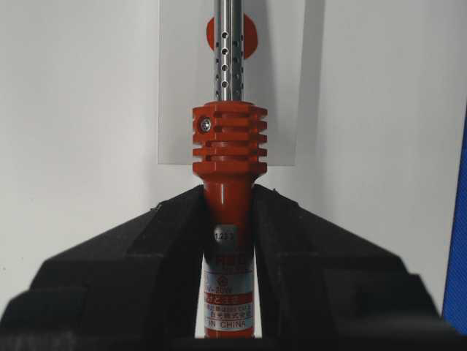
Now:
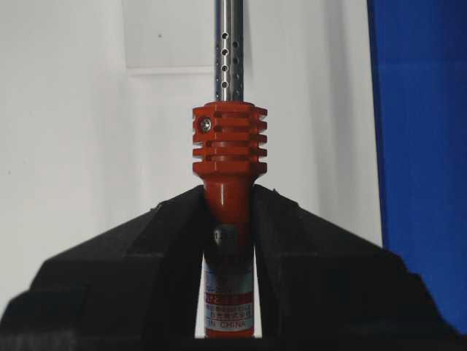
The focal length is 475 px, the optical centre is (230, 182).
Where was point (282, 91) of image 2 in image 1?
[346, 187]
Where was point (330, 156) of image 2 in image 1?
hidden
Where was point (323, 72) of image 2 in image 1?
[401, 165]
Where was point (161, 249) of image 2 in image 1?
on the gripper
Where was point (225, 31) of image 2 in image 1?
moved
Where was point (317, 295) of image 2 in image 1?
on the gripper
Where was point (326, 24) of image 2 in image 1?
[414, 106]
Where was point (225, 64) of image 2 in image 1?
moved
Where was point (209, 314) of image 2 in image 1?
moved
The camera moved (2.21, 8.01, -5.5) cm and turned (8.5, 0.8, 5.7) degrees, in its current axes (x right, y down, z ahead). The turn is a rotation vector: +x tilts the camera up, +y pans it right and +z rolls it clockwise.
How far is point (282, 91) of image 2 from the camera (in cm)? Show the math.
Match in image 1: (346, 187)
Lens distortion: small
Without the rotation = (346, 187) rotated by (-8.5, -0.8, -5.7) degrees = (344, 246)
Disparity in y = 246 - 91 = 155 px
Pixels from centre = 246 - 182 = 64 px
Depth = (focal length * move down - pixels from centre * move ahead) / disparity = (475 * 8.01 - 64 * (-5.5)) / 155 = (3804.75 - (-352)) / 155 = 4156.75 / 155 = 26.8 cm
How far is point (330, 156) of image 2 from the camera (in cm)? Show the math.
Match in image 1: hidden, so can't triangulate
Estimated depth ~ 27.3 cm
